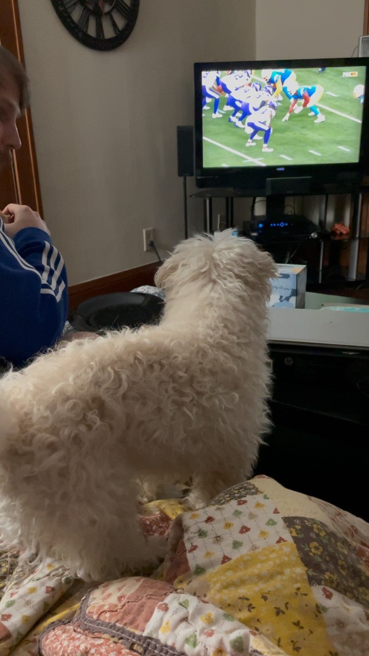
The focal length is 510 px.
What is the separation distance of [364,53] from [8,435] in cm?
314

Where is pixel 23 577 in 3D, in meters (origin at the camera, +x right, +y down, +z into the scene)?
(-0.28, 0.43, 0.89)

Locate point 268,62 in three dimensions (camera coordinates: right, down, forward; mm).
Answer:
(464, -1471, 2832)

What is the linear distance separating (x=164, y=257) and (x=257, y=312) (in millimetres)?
2138

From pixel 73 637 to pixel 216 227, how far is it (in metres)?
3.21

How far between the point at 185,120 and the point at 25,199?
132 cm

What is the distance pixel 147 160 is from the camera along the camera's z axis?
9.98ft

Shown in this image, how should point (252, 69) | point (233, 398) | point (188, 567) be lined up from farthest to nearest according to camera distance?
point (252, 69)
point (233, 398)
point (188, 567)

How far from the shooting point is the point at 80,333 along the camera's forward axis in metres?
1.26

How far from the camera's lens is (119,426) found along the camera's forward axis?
850mm

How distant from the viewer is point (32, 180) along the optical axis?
244 centimetres

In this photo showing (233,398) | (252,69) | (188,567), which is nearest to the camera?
(188,567)

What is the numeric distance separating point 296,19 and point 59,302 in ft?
10.5

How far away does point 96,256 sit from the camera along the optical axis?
2887mm

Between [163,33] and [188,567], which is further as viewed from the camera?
[163,33]

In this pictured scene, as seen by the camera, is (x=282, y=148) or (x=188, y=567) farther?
(x=282, y=148)

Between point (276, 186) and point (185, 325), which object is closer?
point (185, 325)

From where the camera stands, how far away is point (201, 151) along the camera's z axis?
9.79ft

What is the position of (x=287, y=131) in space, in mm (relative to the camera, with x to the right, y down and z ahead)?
(601, -1142, 2979)

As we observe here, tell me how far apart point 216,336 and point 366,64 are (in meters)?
2.51

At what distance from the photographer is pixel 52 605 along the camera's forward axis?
0.83 metres

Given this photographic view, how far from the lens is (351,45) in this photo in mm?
3242

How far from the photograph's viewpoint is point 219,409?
1002 millimetres
